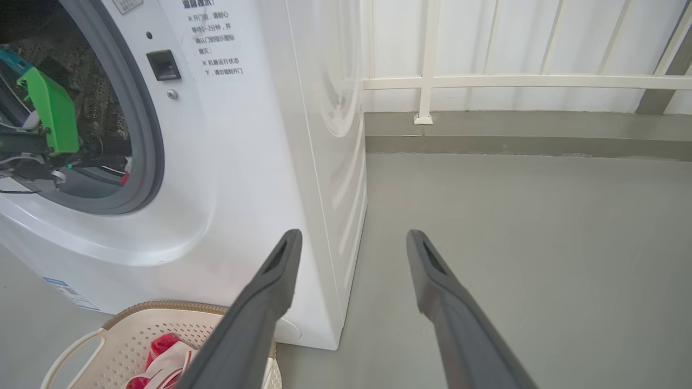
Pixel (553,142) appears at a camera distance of 33.8 in.
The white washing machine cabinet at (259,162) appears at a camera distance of 8.5 in.
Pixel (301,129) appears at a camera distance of 8.8 in.
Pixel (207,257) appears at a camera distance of 12.4 in.
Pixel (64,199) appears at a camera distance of 13.3 in.
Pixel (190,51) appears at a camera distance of 6.7 in.
